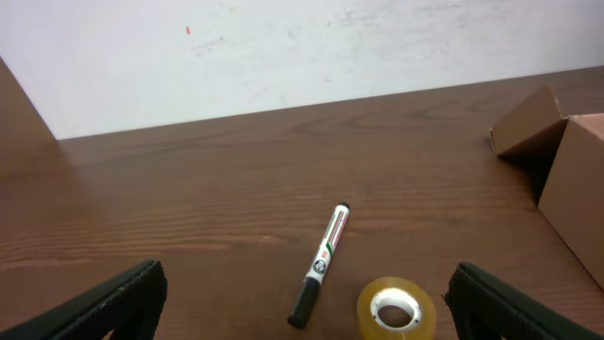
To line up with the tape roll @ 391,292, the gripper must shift right.
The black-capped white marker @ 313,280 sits 17 cm from the gripper's fingertips.
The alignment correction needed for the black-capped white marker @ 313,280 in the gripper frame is 1 cm right and 12 cm down.
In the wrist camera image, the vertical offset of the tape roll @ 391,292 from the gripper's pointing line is 11 cm down.
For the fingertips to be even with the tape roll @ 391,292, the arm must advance 10 cm.
